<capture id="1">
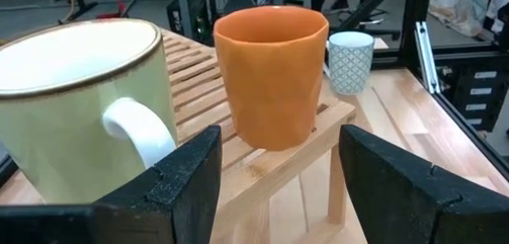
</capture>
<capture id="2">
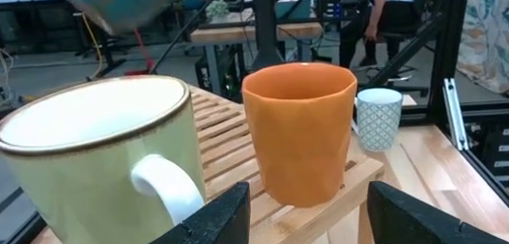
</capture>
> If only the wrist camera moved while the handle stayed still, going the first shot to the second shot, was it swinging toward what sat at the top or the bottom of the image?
The top.
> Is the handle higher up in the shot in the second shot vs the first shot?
No.
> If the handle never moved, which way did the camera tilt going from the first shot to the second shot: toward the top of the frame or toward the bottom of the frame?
Toward the top of the frame.
